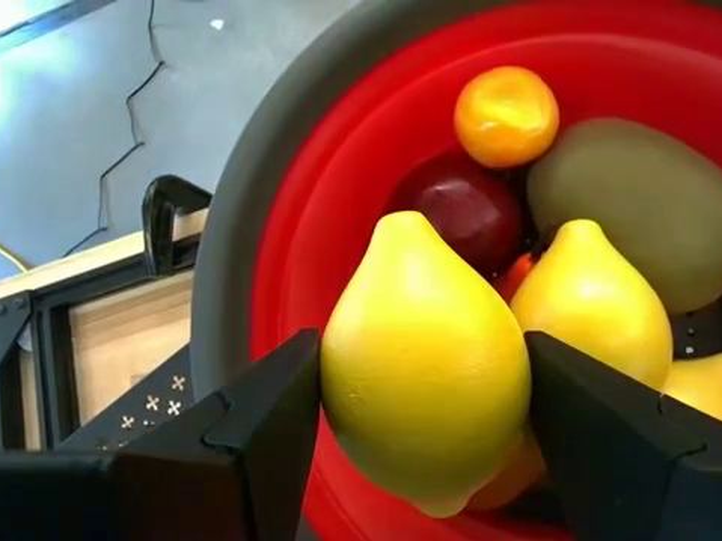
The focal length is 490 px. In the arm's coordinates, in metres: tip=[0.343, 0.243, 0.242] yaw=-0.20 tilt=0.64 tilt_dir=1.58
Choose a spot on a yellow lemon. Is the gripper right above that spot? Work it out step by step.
Yellow lemon: pixel (427, 362)
Spot straight below the gripper: (420, 360)
Error right in the picture: about 0.003 m
Error up in the picture: about -0.003 m
Picture right, in the arm's axes = (cos(yaw), sin(yaw)) = (cos(-0.20), sin(-0.20)) = (0.980, -0.199)
Picture up, in the arm's axes = (-sin(yaw), cos(yaw)) = (0.199, 0.980)
Move = error right * picture right + error up * picture up = 0.003 * (0.980, -0.199) + (-0.003) * (0.199, 0.980) = (0.002, -0.004) m
Target = tip + move = (0.343, 0.243) + (0.002, -0.004) = (0.345, 0.239) m
Length of the move = sqrt(0.002^2 + (-0.004)^2) = 0.004 m
Lined up (within 0.02 m)? 0.004 < 0.02, so yes
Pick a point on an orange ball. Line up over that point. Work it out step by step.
Orange ball: pixel (507, 115)
Spot straight below the gripper: (420, 360)
Error right in the picture: about 0.027 m
Error up in the picture: about 0.074 m
Picture right, in the arm's axes = (cos(yaw), sin(yaw)) = (cos(-0.20), sin(-0.20)) = (0.980, -0.199)
Picture up, in the arm's axes = (-sin(yaw), cos(yaw)) = (0.199, 0.980)
Move = error right * picture right + error up * picture up = 0.027 * (0.980, -0.199) + 0.074 * (0.199, 0.980) = (0.041, 0.067) m
Target = tip + move = (0.343, 0.243) + (0.041, 0.067) = (0.384, 0.310) m
Length of the move = sqrt(0.041^2 + 0.067^2) = 0.079 m
Lined up before moving (within 0.02 m)? 0.079 >= 0.02, so no
